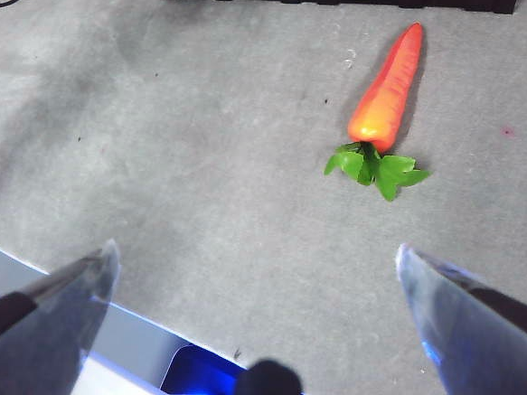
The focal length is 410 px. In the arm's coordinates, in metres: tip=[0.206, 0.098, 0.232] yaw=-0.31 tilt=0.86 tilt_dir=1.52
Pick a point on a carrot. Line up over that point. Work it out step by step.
Carrot: at (375, 121)
Where the gripper would land: (339, 327)
Offset right in the image ≈ 0.048 m
Offset up in the image ≈ 0.156 m
Image right, in the arm's axes = (cos(yaw), sin(yaw)) = (cos(-0.31), sin(-0.31)) = (0.952, -0.305)
Image up, in the arm's axes = (-sin(yaw), cos(yaw)) = (0.305, 0.952)
Move = offset right × image right + offset up × image up = 0.048 × (0.952, -0.305) + 0.156 × (0.305, 0.952) = (0.093, 0.134) m
New position = tip + move = (0.206, 0.098) + (0.093, 0.134) = (0.299, 0.232) m
Distance to move = √(0.093² + 0.134²) = 0.163 m
Already lined up (within 0.02 m)? 0.163 ≥ 0.02, so no
